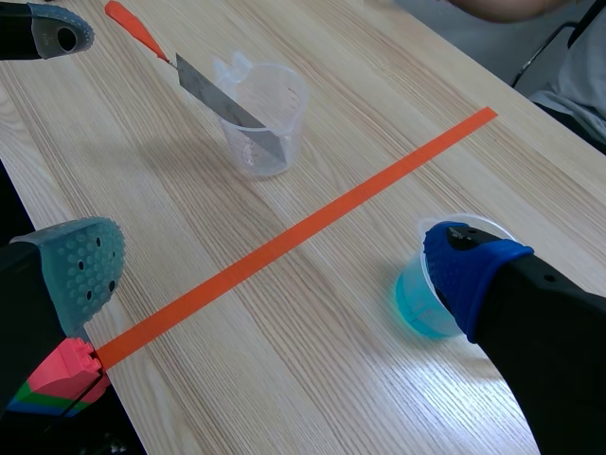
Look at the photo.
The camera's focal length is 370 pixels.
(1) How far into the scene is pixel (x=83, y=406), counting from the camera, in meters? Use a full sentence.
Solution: Seen from the camera, pixel (x=83, y=406) lies at a depth of 0.300 meters.
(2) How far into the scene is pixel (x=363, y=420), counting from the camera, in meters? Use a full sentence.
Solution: Seen from the camera, pixel (x=363, y=420) lies at a depth of 0.300 meters.
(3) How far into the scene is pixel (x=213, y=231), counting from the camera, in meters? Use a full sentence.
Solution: Seen from the camera, pixel (x=213, y=231) lies at a depth of 0.372 meters.
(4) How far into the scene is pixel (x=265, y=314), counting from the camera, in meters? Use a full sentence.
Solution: Seen from the camera, pixel (x=265, y=314) lies at a depth of 0.337 meters.
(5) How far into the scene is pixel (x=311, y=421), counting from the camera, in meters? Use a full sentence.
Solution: Seen from the camera, pixel (x=311, y=421) lies at a depth of 0.297 meters.
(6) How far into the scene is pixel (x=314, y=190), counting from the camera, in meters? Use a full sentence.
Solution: Seen from the camera, pixel (x=314, y=190) lies at a depth of 0.407 meters.
